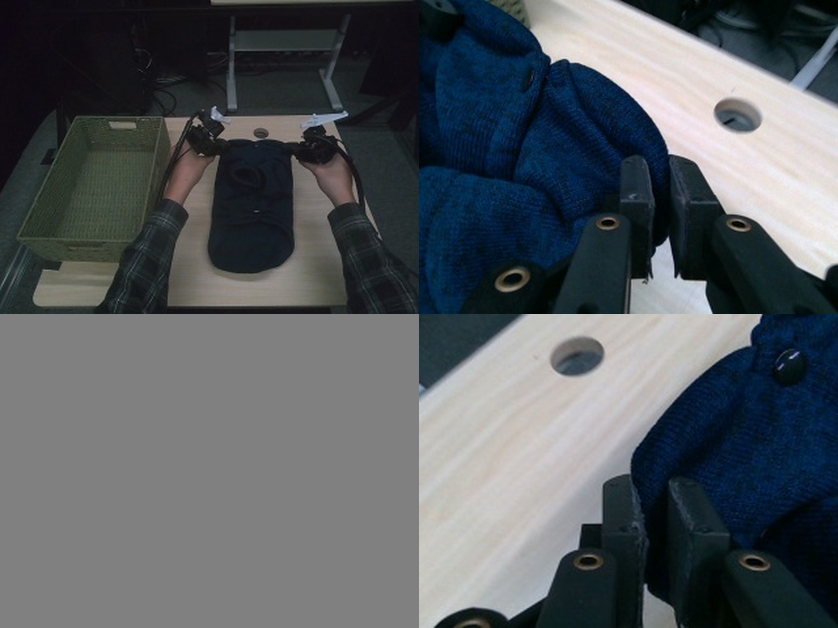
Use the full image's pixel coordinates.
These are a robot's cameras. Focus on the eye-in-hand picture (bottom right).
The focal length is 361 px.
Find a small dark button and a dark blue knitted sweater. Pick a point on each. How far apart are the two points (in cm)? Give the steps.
Small dark button: pixel (790, 364), depth ≈ 11.8 cm
Dark blue knitted sweater: pixel (830, 475), depth ≈ 10.2 cm
Offset across the image ≈ 3.7 cm
Depth offset = 11.8 - 10.2 = 1.6 cm
Straight-line distance = √(offset across the image² + depth offset²) = √(3.7² + 1.6²) = 4.0 cm
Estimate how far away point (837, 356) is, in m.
0.132
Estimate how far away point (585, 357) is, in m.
0.341
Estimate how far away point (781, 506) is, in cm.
9.9
